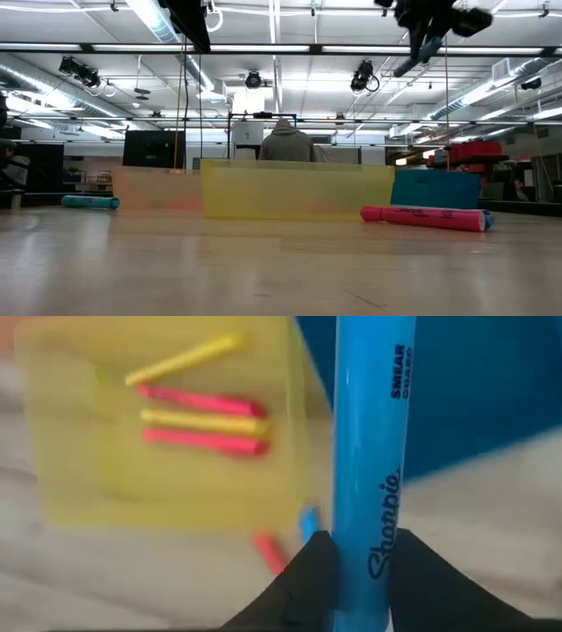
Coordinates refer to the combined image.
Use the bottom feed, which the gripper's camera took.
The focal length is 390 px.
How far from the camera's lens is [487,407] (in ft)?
1.008

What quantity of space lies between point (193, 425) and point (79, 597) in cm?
27.1

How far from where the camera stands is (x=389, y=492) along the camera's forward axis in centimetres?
8.8

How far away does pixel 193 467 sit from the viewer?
1.346ft

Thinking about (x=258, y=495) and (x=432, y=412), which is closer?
(x=432, y=412)

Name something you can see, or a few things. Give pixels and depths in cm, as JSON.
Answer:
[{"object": "blue marker", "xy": [366, 431], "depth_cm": 8.5}]

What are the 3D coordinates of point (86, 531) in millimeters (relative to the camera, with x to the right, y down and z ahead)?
(-223, 67, 473)

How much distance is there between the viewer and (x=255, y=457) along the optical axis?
38.5 cm

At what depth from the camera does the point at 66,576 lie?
495 mm

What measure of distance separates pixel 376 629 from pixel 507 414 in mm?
279

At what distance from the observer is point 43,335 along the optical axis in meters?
0.386

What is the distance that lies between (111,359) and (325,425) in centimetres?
23.4

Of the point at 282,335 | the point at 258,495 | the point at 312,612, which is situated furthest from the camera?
the point at 258,495

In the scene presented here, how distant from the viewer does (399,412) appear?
0.084m

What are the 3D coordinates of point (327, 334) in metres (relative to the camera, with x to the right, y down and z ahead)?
(0.037, -0.111, 0.312)

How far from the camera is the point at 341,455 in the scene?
0.089 meters

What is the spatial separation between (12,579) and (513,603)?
0.581 meters

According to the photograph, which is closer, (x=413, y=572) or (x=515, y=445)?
(x=413, y=572)
